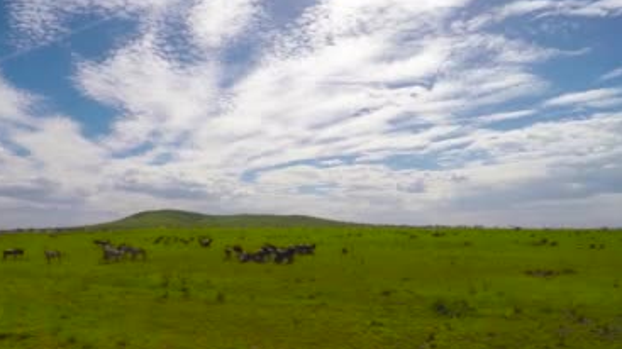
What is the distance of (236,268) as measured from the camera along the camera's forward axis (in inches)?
1342

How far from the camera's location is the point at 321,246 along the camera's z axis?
50.6 meters

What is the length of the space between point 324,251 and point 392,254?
6.32 meters

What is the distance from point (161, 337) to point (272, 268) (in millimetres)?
18708

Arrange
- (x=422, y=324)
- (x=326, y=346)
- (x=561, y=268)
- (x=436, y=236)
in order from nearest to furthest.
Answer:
(x=326, y=346) → (x=422, y=324) → (x=561, y=268) → (x=436, y=236)

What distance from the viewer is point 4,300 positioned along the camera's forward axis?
68.4 feet

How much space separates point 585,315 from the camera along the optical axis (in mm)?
20764

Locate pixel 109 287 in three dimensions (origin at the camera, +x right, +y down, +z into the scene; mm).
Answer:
(-10975, 6162, 25755)

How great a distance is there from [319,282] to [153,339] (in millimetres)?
14125

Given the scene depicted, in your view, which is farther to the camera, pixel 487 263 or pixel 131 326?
pixel 487 263

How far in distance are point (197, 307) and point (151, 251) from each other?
26973mm

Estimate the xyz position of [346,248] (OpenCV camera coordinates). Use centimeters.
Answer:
(314, 701, 4758)

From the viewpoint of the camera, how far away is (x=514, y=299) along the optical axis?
2373cm

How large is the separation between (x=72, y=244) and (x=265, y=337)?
44.5 metres

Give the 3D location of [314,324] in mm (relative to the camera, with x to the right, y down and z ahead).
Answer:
(87, 5578, 18432)

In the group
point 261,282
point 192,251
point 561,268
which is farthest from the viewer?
point 192,251

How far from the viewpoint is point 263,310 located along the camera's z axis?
20.5 meters

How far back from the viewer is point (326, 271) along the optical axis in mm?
32742

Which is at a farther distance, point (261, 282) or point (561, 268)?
point (561, 268)

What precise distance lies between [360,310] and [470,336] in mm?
4975

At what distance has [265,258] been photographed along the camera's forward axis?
38711mm

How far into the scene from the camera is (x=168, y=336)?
52.6 ft

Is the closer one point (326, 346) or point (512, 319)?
point (326, 346)
